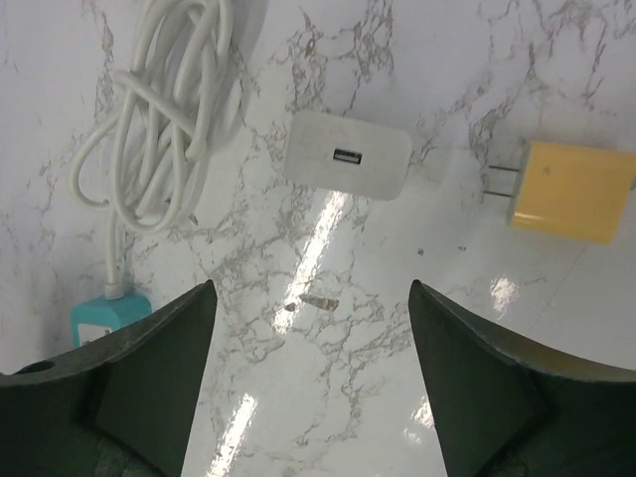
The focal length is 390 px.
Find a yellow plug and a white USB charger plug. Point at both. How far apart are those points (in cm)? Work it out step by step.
Yellow plug: pixel (575, 192), depth ≈ 17.1 cm
White USB charger plug: pixel (348, 155), depth ≈ 16.9 cm
Difference across the image ≈ 10.3 cm
Depth difference = 17.1 - 16.9 = 0.2 cm
Straight-line distance = √(difference across the image² + depth difference²) = √(10.3² + 0.2²) = 10.3 cm
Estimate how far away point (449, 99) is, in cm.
20.8
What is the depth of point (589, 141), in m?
0.190
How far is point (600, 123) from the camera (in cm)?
18.7
